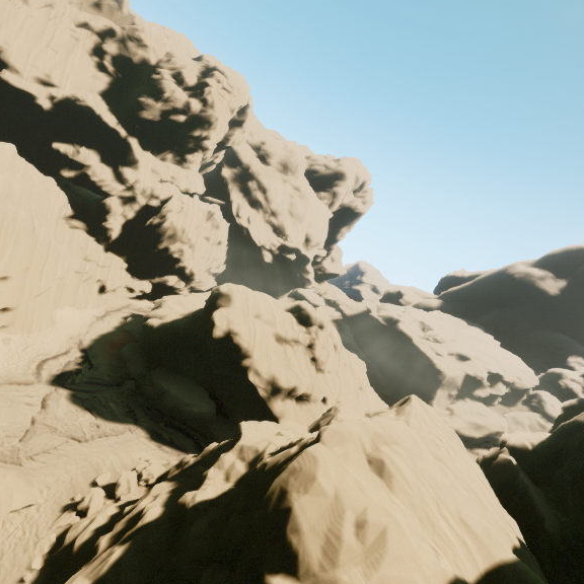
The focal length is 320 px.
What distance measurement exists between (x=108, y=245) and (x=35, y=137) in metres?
15.7

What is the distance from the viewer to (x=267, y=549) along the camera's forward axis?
8.47 m

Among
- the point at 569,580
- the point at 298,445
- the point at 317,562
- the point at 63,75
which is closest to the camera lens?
the point at 317,562

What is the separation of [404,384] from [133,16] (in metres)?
70.3

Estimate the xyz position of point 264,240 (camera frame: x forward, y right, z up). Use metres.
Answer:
(63.64, -5.56, 10.00)

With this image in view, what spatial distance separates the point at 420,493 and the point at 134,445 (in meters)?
19.1

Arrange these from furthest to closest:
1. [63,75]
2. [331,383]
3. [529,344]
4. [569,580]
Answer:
[529,344] > [63,75] > [331,383] > [569,580]

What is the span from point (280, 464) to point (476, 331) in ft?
224

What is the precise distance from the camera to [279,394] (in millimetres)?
24948

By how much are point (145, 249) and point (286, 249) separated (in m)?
28.0

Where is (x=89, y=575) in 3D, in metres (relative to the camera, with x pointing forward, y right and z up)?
(10.87, -6.99, -9.79)

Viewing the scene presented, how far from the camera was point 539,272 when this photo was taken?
78174 millimetres

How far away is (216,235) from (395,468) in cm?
5150

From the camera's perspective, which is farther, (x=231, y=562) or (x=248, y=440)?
(x=248, y=440)

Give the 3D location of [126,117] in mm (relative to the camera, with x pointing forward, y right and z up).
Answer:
(43808, -22678, 23840)

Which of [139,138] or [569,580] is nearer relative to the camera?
[569,580]

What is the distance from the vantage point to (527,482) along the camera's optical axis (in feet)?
59.5

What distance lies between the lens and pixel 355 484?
9595 mm

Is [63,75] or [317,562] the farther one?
[63,75]

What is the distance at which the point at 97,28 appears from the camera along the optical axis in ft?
148

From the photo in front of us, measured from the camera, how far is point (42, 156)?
134ft

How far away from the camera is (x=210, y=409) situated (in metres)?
25.7

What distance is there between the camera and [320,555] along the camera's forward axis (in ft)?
26.3
